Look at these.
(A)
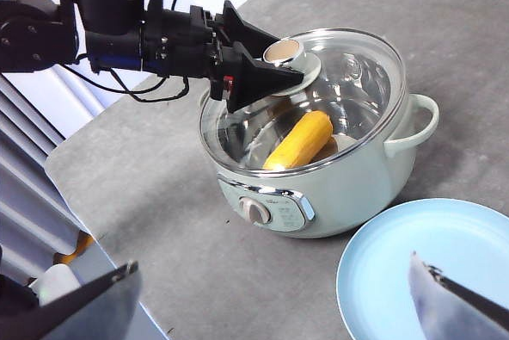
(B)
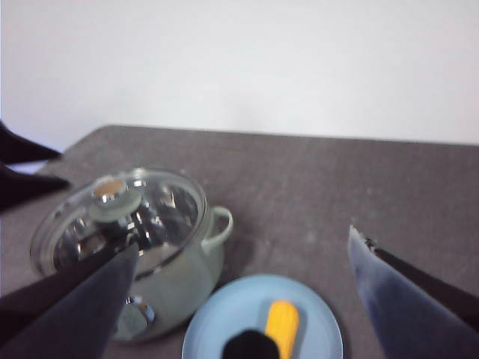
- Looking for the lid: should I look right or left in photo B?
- left
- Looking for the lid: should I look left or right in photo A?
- right
